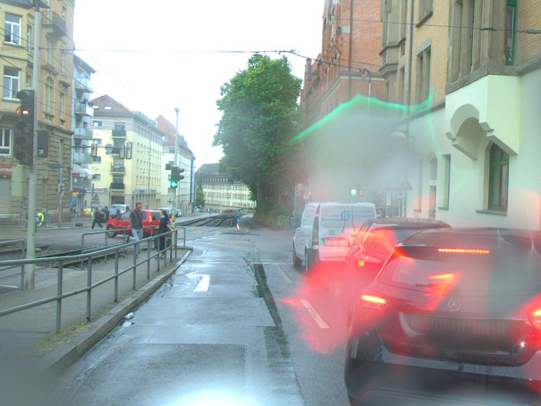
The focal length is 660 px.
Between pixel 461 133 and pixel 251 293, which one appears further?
pixel 461 133

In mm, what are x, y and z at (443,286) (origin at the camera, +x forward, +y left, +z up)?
(4428, -1171, -539)

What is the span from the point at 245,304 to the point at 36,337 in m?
4.03

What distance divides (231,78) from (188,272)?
64.9 meters

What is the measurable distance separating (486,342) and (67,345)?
456cm

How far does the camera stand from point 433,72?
80.0 feet

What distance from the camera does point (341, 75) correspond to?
52.9 m

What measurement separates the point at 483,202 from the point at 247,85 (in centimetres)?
6056

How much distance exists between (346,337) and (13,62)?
4681cm

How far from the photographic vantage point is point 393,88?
101 ft

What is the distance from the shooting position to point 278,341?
7900 millimetres

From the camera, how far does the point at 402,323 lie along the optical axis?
14.8ft

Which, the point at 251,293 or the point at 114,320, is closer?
the point at 114,320

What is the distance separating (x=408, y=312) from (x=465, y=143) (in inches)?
613

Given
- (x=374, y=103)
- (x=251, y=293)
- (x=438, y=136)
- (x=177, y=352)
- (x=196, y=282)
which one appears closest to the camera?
(x=177, y=352)

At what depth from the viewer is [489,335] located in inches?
165

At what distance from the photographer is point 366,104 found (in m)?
53.1

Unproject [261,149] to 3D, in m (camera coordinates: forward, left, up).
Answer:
(75.55, 0.94, 5.79)

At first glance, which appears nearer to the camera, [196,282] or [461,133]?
[196,282]

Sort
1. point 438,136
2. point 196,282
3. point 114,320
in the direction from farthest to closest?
point 438,136, point 196,282, point 114,320

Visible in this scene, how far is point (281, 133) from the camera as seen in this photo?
3006 inches

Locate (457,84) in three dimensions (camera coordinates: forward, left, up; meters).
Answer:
(18.56, -5.27, 3.20)

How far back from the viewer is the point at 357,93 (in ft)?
174
